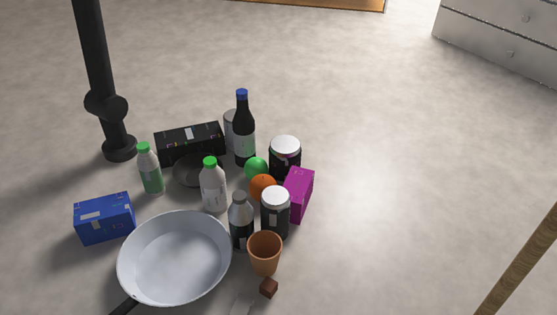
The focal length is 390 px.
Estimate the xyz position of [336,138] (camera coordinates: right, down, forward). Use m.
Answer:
(0.178, -0.059, 1.193)

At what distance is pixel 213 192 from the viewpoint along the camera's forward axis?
2.963 feet

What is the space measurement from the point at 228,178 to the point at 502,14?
1.21 m

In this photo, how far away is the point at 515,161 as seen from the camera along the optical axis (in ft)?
3.69

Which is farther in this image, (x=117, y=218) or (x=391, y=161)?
(x=391, y=161)

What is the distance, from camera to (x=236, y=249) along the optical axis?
0.88 m

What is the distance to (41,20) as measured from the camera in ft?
5.93

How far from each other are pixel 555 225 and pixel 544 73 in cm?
131.1

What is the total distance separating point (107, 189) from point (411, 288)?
0.78 meters

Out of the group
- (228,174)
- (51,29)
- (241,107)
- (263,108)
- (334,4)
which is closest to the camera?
(241,107)

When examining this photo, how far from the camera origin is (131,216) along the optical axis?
0.88m

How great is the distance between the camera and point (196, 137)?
3.528 feet

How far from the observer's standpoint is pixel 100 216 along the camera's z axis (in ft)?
2.81

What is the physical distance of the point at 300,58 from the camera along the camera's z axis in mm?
1572

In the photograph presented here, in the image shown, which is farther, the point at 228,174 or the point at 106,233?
the point at 228,174

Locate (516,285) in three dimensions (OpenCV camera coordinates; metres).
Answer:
(0.269, 0.145, 0.441)

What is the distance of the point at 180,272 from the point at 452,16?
4.853 ft
